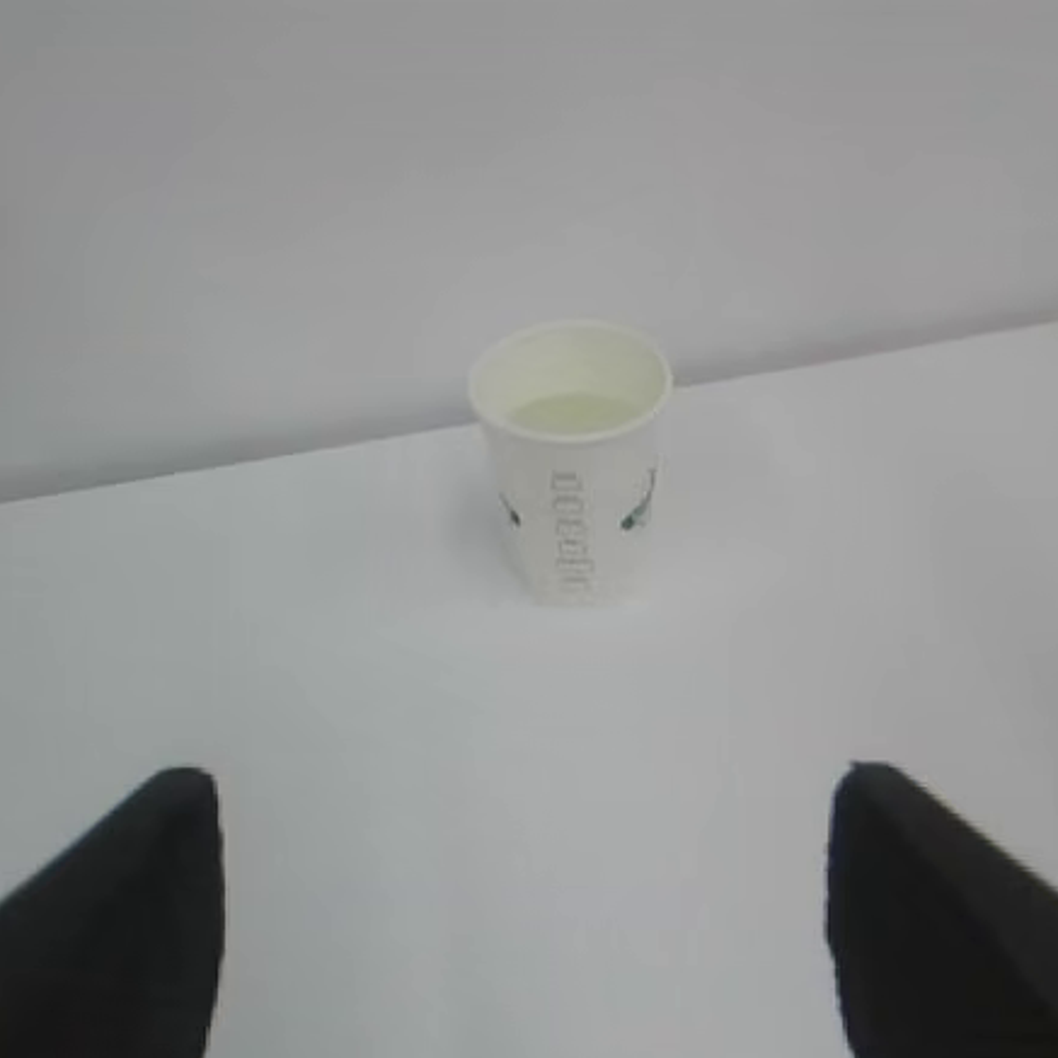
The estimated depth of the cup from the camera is 48.2 cm.
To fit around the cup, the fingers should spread 7.3 cm.
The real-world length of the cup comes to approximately 11.9 cm.
